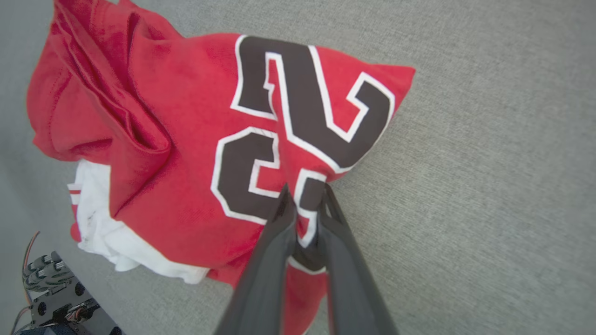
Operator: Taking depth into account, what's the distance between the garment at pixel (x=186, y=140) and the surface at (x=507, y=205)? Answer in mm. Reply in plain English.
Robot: Around 177 millimeters, point to point.
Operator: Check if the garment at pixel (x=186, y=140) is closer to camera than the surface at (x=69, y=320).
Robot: yes
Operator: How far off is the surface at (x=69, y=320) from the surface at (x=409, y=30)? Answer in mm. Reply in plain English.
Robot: Around 714 millimeters.
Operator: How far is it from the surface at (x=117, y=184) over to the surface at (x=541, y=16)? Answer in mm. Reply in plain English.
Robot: Looks like 293 millimeters.
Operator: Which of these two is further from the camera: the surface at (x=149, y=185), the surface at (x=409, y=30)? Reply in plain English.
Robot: The farther one is the surface at (x=409, y=30).
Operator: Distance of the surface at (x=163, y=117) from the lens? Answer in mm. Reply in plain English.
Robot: The surface at (x=163, y=117) sits about 120 millimeters away.
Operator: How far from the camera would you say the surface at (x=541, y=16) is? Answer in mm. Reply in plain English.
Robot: I'd estimate 142 millimeters.
